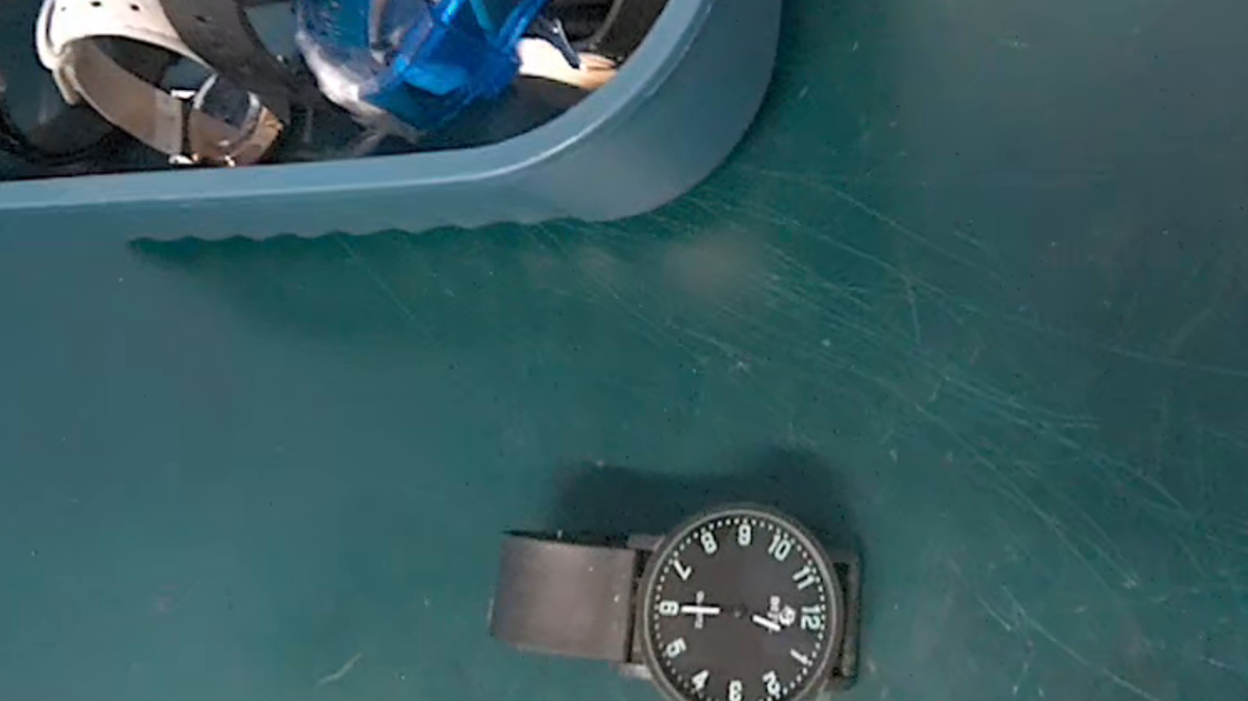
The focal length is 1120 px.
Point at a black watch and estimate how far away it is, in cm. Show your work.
Pixel: (716, 608)
Edges: (561, 539), (853, 676)
Size in the image = sqrt((853 - 561)**2 + (676 - 539)**2) = 323 px
True size ~ 6.4 cm
Distance from the camera = focal length * true size / size in the image = 1120 * 6.4 / 323 = 22.2 cm
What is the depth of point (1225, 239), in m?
0.224
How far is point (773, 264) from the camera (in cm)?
25.3
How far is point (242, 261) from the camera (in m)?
0.300
